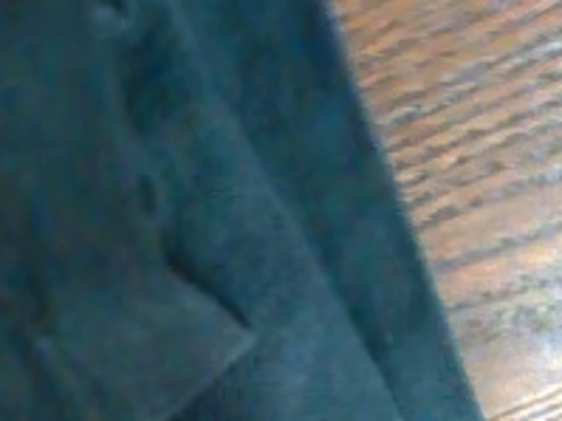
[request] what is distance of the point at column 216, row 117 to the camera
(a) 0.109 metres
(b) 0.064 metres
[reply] a
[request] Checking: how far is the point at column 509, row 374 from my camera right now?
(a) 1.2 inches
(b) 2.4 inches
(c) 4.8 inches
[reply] c
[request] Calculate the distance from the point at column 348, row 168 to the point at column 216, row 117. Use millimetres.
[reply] 17 millimetres
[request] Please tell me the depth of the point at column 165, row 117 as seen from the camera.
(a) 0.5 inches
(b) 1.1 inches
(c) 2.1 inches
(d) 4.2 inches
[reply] d
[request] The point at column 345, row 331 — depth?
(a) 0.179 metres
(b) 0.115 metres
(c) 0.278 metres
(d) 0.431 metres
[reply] b
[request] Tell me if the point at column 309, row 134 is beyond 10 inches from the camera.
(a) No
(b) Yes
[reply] a
